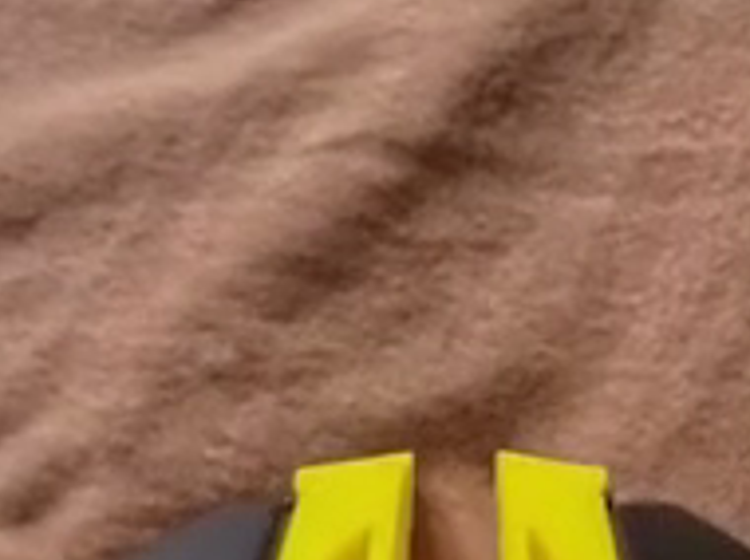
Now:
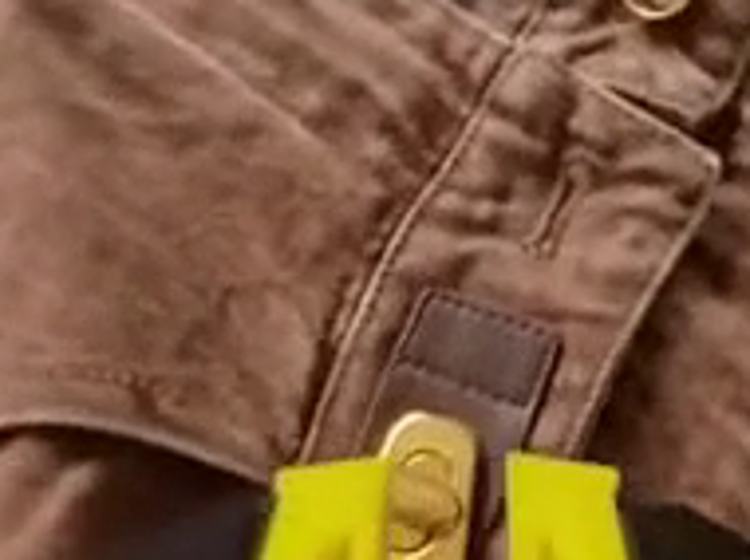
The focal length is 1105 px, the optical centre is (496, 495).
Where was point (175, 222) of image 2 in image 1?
out of view
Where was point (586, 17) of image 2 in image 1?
out of view
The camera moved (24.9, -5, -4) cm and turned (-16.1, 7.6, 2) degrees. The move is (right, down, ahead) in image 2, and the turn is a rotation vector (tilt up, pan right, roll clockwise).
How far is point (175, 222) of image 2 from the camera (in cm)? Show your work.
In image 1: out of view, so can't triangulate
Estimated depth ≈ 26.1 cm
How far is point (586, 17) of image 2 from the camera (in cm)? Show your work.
In image 1: out of view, so can't triangulate
Estimated depth ≈ 29.6 cm
